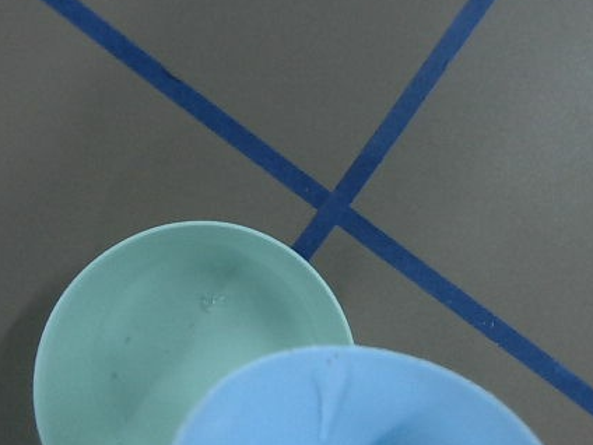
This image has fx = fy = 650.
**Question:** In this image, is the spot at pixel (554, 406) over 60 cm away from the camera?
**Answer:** no

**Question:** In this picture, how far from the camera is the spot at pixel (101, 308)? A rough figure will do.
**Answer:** 27 cm

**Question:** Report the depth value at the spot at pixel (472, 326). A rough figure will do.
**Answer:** 29 cm

